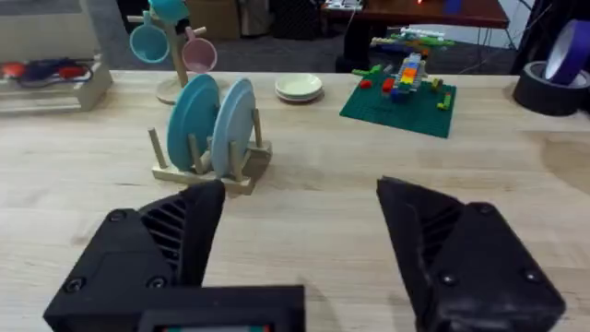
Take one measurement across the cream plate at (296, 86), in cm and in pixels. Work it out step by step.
Actual size ≈ 7.6 cm
Edges: (276, 85), (321, 85)
Size in the image = 321 - 276 = 45 px
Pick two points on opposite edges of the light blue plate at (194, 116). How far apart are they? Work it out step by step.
Actual size ≈ 10.8 cm
Edges: (176, 166), (209, 76)
Size in the image = √((209 - 176)² + (166 - 76)²) = 96 px
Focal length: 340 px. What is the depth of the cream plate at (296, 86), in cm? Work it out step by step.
Distance = focal length × actual size / size in the image = 340 × 7.6 / 45 = 57.4 cm
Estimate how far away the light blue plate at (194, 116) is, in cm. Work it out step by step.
Distance = focal length × actual size / size in the image = 340 × 10.8 / 96 = 38.3 cm
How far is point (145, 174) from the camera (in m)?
0.427
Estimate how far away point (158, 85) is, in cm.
59.5
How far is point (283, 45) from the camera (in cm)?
277.9
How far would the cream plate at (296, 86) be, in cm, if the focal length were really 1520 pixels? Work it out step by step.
Distance = focal length × actual size / size in the image = 1520 × 7.6 / 45 = 256.7 cm
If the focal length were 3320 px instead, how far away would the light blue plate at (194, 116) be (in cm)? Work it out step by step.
Distance = focal length × actual size / size in the image = 3320 × 10.8 / 96 = 373.5 cm
